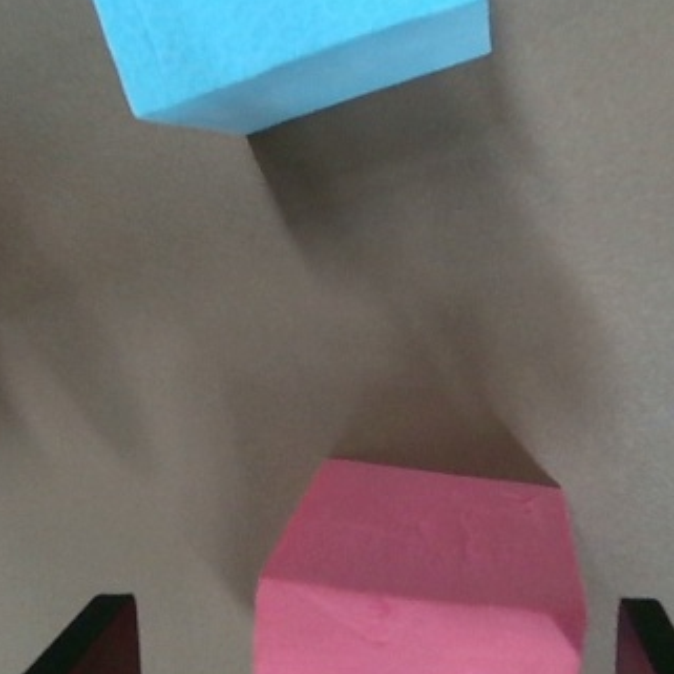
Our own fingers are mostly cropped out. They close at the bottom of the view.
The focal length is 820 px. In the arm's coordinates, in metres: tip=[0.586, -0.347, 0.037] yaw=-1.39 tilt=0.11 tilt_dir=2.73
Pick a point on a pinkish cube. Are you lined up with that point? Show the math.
Pinkish cube: at (420, 664)
Where the gripper would land: (377, 644)
Offset right in the picture ≈ 0.010 m
Offset up in the picture ≈ 0.008 m, ignoring height (the point only appears below the landing spot because of the viewpoint)
Picture right, in the arm's axes = (cos(yaw), sin(yaw)) = (cos(-1.39), sin(-1.39)) = (0.180, -0.984)
Picture up, in the arm's axes = (-sin(yaw), cos(yaw)) = (0.984, 0.180)
Move = offset right * picture right + offset up * picture up = 0.010 * (0.180, -0.984) + 0.008 * (0.984, 0.180) = (0.010, -0.008) m
New position = tip + move = (0.586, -0.347) + (0.010, -0.008) = (0.596, -0.355) m
Length of the move = sqrt(0.010^2 + (-0.008)^2) = 0.013 m
Lined up (within 0.02 m)? 0.013 < 0.02, so yes
